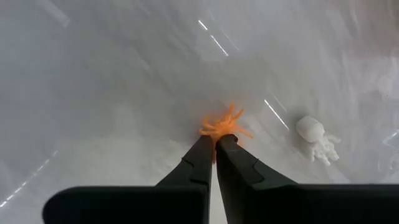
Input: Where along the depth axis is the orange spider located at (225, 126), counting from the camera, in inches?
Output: ~4.2 inches
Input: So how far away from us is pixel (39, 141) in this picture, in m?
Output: ~0.094 metres
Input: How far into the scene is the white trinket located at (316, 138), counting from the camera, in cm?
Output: ~11.5 centimetres
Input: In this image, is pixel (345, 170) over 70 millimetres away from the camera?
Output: yes
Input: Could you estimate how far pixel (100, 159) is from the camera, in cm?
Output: ~10.3 centimetres
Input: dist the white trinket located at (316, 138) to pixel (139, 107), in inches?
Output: ~3.9 inches
